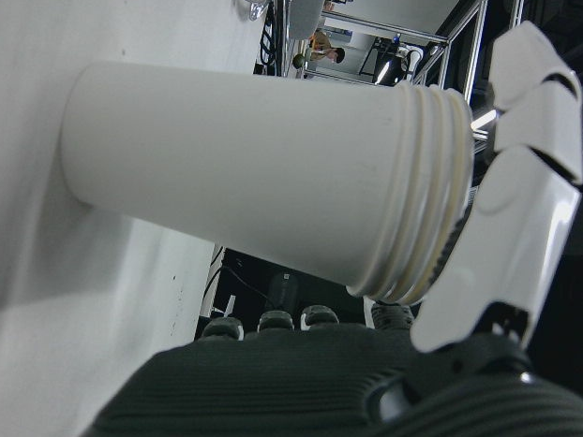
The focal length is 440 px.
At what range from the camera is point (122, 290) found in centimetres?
23.5

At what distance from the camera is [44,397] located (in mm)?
176

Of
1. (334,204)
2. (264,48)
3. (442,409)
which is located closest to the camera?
(442,409)

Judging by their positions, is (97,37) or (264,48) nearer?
(97,37)

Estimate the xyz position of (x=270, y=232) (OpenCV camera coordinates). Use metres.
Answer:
(-0.007, 0.005, 0.150)

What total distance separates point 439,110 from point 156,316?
9.87 inches

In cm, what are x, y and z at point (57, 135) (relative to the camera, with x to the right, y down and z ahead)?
(-7.9, -2.8, 14.7)

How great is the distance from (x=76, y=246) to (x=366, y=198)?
0.388ft

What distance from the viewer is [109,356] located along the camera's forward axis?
238 millimetres

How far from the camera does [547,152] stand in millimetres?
87

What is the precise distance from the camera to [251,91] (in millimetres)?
149

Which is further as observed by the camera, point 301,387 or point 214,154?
point 214,154

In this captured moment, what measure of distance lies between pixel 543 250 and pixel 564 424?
3.3 cm

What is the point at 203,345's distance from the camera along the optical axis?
10.9 cm

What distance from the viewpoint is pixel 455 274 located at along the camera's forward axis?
3.60 inches

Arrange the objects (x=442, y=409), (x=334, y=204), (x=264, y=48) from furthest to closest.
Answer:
1. (x=264, y=48)
2. (x=334, y=204)
3. (x=442, y=409)

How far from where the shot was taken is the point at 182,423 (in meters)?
0.086

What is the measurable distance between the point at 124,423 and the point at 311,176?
0.279 feet

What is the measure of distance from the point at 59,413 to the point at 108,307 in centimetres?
5.1

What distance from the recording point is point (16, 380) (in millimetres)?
153

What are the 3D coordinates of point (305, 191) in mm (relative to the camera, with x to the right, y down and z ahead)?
(4, -9, 139)

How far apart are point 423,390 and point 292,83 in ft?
0.354

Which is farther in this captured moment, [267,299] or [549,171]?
[267,299]
